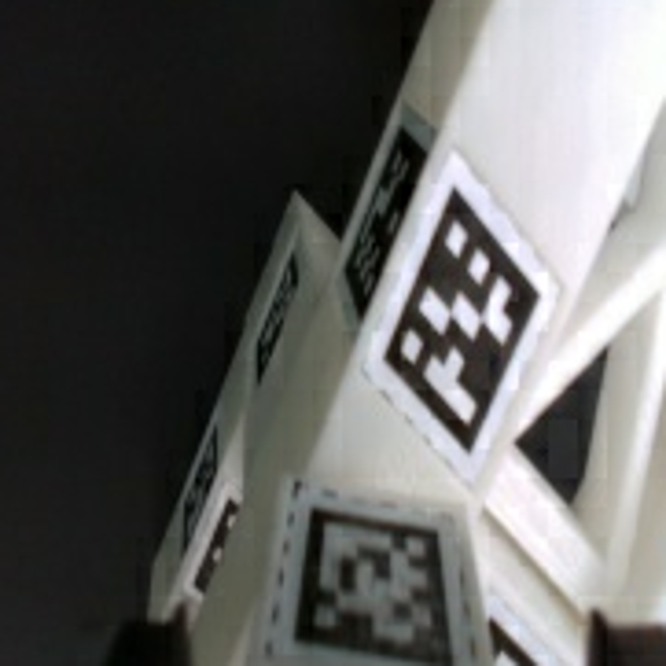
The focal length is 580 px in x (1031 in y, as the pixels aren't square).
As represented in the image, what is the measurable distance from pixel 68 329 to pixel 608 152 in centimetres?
16.2

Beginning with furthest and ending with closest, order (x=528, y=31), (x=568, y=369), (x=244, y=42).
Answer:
(x=244, y=42), (x=568, y=369), (x=528, y=31)

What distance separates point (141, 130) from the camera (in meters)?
0.181

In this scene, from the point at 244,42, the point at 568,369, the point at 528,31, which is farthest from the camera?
the point at 244,42

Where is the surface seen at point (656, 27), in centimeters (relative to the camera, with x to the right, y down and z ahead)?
(5.0, -2.7, 9.0)

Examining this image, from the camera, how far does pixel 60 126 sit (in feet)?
0.585

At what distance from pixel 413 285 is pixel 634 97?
3.9 centimetres

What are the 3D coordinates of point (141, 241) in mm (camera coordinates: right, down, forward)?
(-61, -16, 187)

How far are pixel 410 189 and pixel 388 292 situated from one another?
11 millimetres

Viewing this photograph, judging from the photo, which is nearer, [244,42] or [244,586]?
[244,586]

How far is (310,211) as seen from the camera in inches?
7.32

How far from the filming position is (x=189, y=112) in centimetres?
18.2

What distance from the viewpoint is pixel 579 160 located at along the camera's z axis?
0.093 metres

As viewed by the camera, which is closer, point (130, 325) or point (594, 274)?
point (594, 274)

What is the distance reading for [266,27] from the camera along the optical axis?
180 millimetres

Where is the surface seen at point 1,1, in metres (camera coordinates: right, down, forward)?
(-0.095, -0.053, 0.170)

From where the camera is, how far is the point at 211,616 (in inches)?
4.75

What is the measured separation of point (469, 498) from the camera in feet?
0.334

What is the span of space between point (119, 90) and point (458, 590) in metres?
0.144

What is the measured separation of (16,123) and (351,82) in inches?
3.97

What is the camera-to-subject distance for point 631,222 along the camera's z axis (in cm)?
11.5
